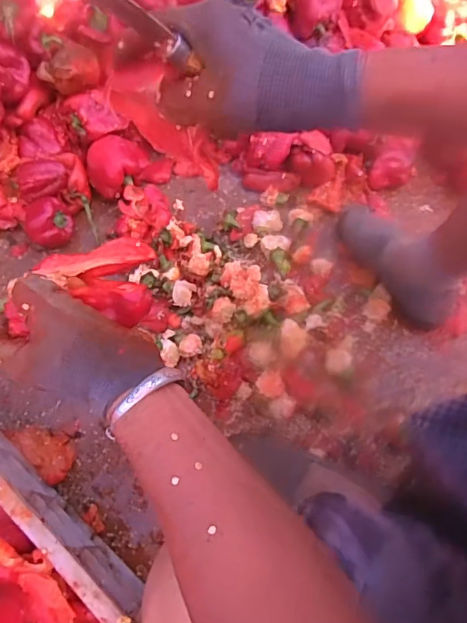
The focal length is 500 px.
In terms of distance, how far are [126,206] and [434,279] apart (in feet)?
1.688

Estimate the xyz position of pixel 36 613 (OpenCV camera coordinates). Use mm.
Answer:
(-160, 246, 386)

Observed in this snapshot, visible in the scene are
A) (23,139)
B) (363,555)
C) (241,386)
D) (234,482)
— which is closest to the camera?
(234,482)

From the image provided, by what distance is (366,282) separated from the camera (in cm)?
89.7

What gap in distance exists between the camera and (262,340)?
0.781 m

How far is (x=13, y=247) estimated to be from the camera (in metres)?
0.858

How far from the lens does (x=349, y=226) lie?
0.895 meters

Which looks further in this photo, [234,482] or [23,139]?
[23,139]

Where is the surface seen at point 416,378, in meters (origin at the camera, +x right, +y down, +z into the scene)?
(0.281, 0.105, 0.812)

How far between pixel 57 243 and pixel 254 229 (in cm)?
34.5

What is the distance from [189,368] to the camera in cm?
79.4

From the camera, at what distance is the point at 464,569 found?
345 millimetres

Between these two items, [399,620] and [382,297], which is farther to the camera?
[382,297]

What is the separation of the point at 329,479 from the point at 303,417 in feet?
0.416

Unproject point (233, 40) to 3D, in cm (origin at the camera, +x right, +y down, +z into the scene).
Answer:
(-0.1, -16.3, 30.8)

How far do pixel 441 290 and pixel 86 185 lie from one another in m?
0.604

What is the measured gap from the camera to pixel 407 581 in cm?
32.5

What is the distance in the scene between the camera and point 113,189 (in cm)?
87.4

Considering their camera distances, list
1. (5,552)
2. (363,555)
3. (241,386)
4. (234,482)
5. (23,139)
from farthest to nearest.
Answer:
1. (23,139)
2. (241,386)
3. (5,552)
4. (363,555)
5. (234,482)

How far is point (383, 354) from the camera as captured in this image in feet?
2.724

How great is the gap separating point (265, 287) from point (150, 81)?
0.521 metres

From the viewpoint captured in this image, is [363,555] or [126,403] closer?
[126,403]

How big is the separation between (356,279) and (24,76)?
666mm
